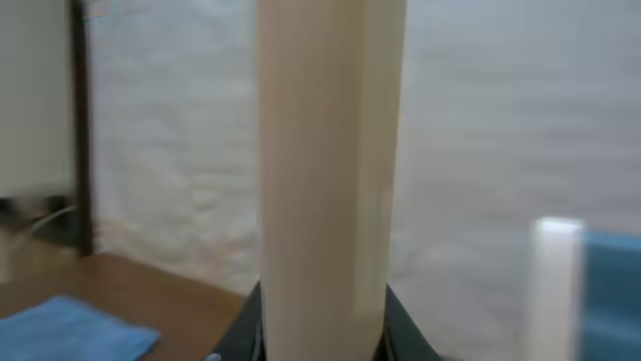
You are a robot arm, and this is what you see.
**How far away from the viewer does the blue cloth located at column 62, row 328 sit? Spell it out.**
fifty-six centimetres

